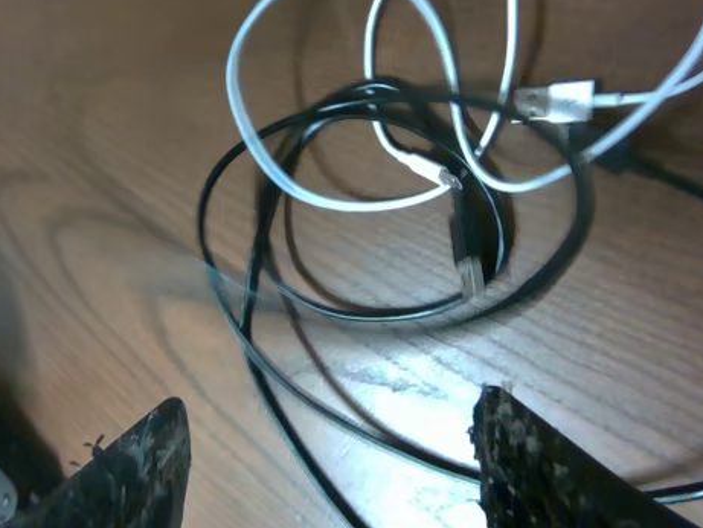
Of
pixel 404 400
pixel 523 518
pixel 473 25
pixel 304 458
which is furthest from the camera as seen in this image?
pixel 304 458

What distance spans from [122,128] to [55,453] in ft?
0.791

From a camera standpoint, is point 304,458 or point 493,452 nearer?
point 493,452

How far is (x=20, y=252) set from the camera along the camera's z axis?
35.8 centimetres

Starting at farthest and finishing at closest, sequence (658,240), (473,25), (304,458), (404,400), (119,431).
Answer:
(119,431) → (304,458) → (404,400) → (473,25) → (658,240)

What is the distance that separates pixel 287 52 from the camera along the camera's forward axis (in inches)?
9.28

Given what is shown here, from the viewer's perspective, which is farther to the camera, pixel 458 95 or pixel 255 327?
pixel 255 327

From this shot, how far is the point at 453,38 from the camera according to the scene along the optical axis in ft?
0.652

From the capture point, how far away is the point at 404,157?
208 mm

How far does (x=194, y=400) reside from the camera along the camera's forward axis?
0.909 feet

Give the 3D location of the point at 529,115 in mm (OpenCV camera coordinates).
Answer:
(65, -55, 186)

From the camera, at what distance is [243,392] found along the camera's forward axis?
259 mm

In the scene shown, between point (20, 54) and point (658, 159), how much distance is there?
40.4cm

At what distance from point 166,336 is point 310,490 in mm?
120

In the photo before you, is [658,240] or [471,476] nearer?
[658,240]

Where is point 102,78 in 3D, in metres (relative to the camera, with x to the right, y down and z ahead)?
(-0.157, -0.117, 0.302)

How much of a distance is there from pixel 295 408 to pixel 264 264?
0.073m

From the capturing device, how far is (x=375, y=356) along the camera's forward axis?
221mm

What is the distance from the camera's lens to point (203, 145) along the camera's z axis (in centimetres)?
26.4

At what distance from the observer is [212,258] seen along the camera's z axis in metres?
0.265

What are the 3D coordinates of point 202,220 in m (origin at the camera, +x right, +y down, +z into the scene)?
(-0.082, -0.024, 0.267)

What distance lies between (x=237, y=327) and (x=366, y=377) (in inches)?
3.06
